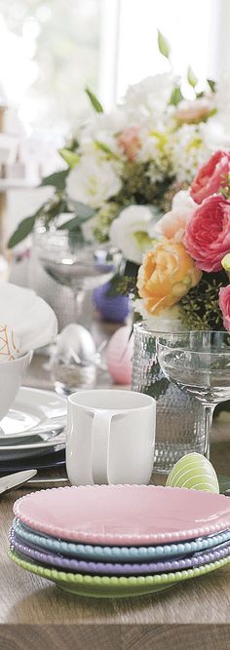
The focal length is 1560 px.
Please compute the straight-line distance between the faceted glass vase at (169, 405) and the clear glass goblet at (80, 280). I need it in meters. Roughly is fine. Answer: 0.6 m.
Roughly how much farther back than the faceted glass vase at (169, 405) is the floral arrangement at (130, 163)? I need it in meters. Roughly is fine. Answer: 0.5 m.
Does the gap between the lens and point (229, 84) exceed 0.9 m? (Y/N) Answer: Y.
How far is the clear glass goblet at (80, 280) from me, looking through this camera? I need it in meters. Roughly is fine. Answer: 2.1 m.
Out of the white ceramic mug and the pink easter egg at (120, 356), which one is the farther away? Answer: The pink easter egg.
